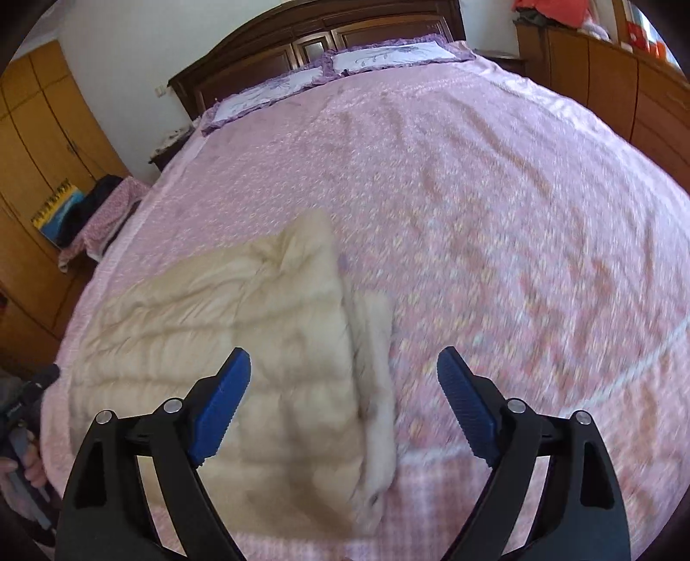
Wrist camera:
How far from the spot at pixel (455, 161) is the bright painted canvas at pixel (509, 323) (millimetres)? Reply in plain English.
I'd need a view that shows the bright painted canvas, and this one doesn't.
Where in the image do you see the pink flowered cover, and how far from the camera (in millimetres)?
(517, 215), 241 mm
